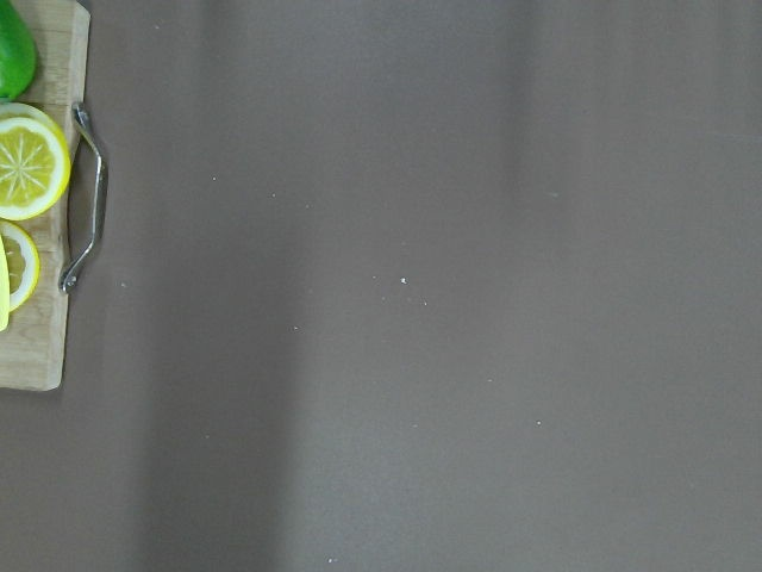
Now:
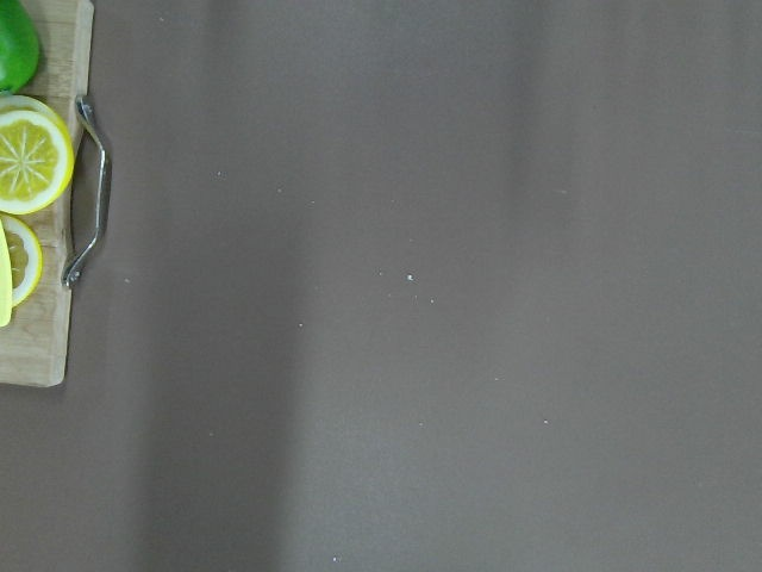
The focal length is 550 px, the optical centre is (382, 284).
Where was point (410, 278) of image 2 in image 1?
[404, 281]
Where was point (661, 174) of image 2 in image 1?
[651, 177]
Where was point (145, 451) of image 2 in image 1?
[142, 453]
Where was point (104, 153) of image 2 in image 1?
[100, 159]
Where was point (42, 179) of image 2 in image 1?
[38, 185]
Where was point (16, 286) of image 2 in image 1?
[13, 291]
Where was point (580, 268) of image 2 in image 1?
[572, 270]
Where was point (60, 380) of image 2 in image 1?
[57, 384]
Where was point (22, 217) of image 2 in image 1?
[19, 223]
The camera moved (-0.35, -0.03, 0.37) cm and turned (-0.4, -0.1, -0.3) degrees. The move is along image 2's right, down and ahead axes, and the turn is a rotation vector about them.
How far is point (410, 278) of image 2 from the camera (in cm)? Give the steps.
Same point in image 1: (404, 281)
Lens distortion: small
With the camera's turn undone = (404, 281) rotated by (0.4, 0.1, 0.3) degrees = (405, 277)
Parallax in x = 405 - 410 = -5 px, too small to triangulate
Depth ≈ 34.5 cm
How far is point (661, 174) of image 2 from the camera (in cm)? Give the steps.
Same point in image 1: (651, 177)
Lens distortion: small
With the camera's turn undone = (651, 177) rotated by (0.4, 0.1, 0.3) degrees = (653, 174)
Parallax in x = 653 - 661 = -8 px, too small to triangulate
Depth ≈ 34.2 cm
